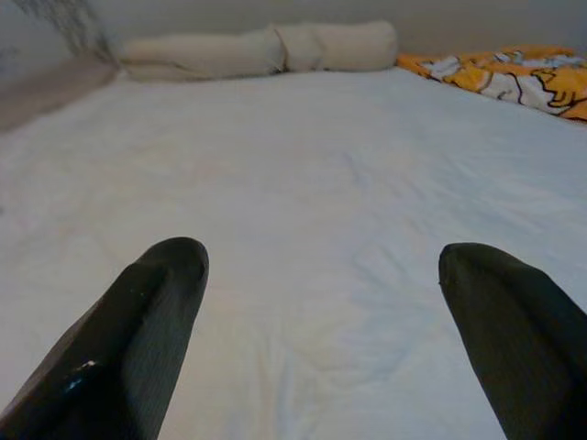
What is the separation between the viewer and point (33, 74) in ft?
3.06

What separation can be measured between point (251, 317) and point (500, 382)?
254 mm

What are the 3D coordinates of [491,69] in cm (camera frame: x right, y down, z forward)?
(48.5, -37.9, 92.8)

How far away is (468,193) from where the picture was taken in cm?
48.3

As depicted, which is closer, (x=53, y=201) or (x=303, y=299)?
(x=303, y=299)

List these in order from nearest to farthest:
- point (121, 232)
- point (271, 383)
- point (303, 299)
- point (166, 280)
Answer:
point (166, 280)
point (271, 383)
point (303, 299)
point (121, 232)

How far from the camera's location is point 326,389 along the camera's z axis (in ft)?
0.84

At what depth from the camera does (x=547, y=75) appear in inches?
31.21

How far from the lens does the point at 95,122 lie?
32.25 inches

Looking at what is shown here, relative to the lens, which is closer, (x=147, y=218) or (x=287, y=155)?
(x=147, y=218)

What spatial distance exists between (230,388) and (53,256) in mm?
265

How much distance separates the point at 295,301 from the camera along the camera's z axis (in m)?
0.33

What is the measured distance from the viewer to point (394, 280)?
0.35 m

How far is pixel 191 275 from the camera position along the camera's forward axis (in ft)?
0.29

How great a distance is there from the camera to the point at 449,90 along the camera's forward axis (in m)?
0.93

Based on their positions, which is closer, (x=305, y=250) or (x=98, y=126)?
(x=305, y=250)

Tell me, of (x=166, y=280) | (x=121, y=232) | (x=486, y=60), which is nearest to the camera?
(x=166, y=280)

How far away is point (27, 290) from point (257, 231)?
8.96 inches

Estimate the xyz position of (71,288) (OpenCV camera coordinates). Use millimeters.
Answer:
(-214, 64, 353)

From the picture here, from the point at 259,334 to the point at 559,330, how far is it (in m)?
0.26

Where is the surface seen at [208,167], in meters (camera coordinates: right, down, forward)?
(-0.137, -0.083, 0.579)

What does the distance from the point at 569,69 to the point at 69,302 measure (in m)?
0.98

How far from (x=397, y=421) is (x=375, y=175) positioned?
1.177 feet
